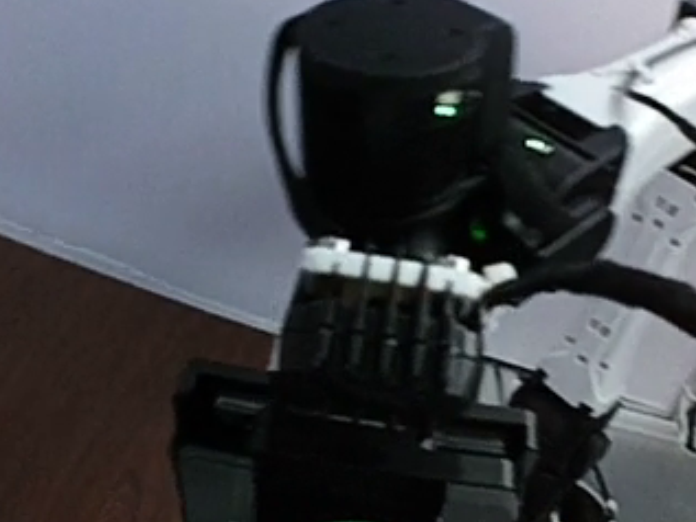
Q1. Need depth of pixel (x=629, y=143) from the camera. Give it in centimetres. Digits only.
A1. 30.2

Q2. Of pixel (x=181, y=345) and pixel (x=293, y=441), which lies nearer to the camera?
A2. pixel (x=293, y=441)

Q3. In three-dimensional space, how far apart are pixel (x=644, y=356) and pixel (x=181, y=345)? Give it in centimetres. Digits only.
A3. 51.9

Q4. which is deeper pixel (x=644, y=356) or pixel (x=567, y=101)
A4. pixel (x=644, y=356)

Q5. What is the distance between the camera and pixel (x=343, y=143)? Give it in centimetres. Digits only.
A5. 21.2

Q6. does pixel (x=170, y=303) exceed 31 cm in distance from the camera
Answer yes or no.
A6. Yes

